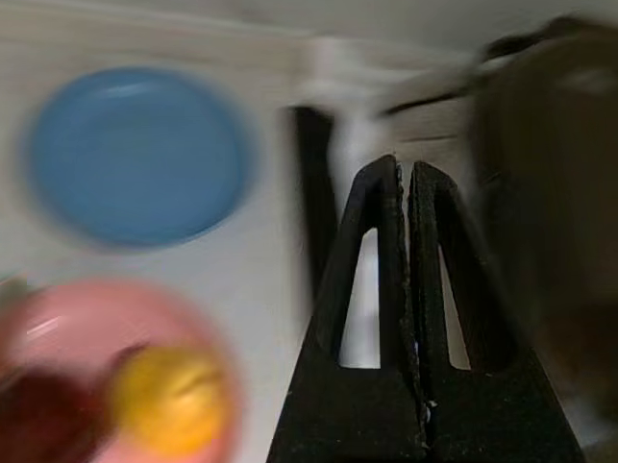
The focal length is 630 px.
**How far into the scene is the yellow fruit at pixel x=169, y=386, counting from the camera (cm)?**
40.9 centimetres

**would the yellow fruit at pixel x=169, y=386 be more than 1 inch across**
yes

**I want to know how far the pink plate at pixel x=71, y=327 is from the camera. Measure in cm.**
45.7 centimetres

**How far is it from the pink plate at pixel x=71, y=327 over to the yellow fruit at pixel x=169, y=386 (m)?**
0.102 metres

